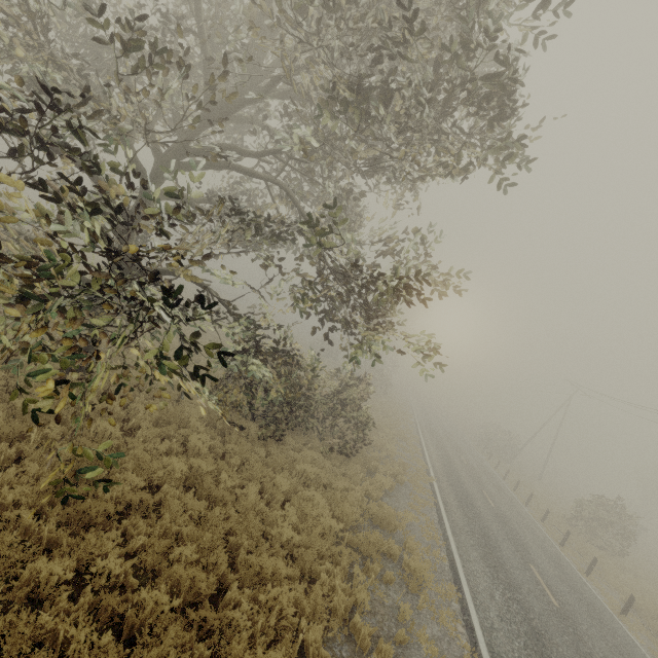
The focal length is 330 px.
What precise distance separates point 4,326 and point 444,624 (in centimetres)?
1077

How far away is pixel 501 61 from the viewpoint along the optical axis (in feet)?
15.7

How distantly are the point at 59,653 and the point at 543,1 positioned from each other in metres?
11.1

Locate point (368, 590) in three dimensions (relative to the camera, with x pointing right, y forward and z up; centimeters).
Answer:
(91, 755, -601)

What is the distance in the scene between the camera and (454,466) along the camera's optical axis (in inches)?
890

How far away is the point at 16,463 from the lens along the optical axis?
6258 millimetres

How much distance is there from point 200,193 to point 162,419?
765 centimetres

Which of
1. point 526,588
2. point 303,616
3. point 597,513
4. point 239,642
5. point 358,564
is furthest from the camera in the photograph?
point 597,513

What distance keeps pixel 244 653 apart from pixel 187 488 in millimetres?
3907

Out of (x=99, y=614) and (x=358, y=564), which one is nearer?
(x=99, y=614)

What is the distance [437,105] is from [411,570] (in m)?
10.4

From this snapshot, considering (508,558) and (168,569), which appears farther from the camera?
(508,558)

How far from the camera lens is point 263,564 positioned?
6.23 metres

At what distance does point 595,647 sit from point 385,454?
9270 mm

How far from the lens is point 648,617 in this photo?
48.4 feet

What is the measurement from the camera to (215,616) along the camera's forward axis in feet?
15.8

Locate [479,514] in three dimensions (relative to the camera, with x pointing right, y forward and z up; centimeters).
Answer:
(718, 1568, -884)

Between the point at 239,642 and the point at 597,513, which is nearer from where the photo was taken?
the point at 239,642

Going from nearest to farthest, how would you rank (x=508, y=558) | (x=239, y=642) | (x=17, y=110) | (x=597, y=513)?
(x=17, y=110) < (x=239, y=642) < (x=508, y=558) < (x=597, y=513)

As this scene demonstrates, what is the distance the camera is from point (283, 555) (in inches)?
288

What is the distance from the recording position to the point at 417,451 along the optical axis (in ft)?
71.7

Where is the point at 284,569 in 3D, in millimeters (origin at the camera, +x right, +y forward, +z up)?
(-865, 6363, -4643)
